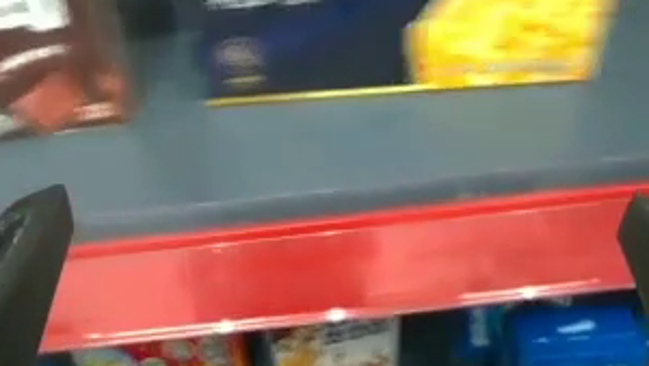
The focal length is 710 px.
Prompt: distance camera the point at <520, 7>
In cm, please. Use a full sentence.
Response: From the viewpoint of this photo, the point at <520, 7> is 28.5 centimeters away.

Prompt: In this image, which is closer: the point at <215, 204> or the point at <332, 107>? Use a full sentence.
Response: Between the point at <332, 107> and the point at <215, 204>, the nearer to the camera turns out to be the point at <215, 204>.

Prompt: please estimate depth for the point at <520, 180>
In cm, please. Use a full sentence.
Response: Relative to the camera, the point at <520, 180> sits at a depth of 27.2 centimeters.

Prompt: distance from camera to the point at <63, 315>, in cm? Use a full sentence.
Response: The camera is separated from the point at <63, 315> by 25.8 centimeters.

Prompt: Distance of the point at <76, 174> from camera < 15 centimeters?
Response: nope

